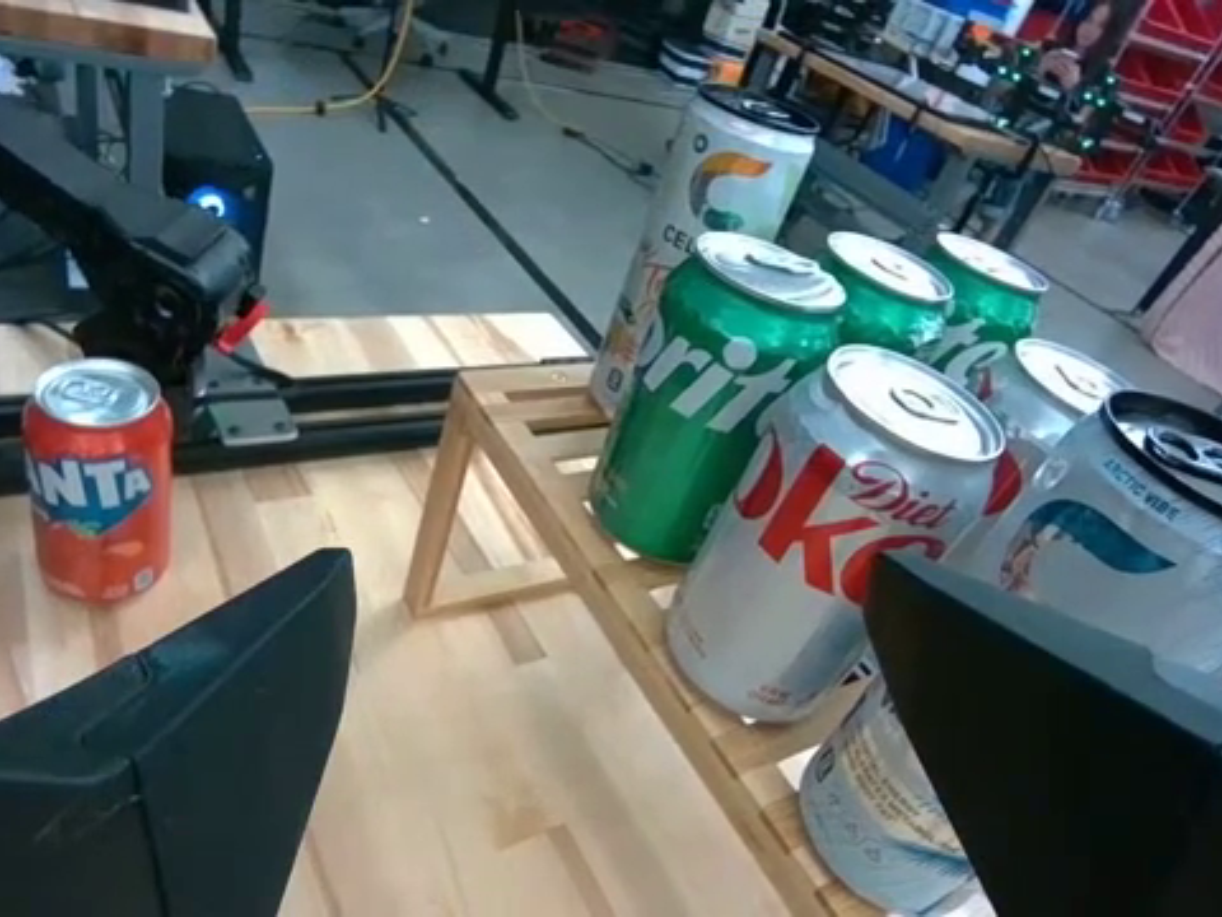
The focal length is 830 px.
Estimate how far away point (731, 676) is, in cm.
27.4
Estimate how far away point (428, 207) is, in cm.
297.5
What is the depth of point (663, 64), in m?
5.207
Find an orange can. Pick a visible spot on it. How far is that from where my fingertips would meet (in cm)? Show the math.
Where the fingertips would meet: pixel (634, 592), depth ≈ 10.9 cm
Orange can: pixel (100, 510), depth ≈ 39.7 cm
Ahead = object depth - fingertip depth = 39.7 - 10.9 = 28.8 cm
Right of the fingertips ≈ -22.9 cm
Down from the fingertips ≈ 1.1 cm
Straight-line distance = √(ahead² + right² + down²) = √(28.8² + (-22.9)² + 1.1²) = 36.8 cm
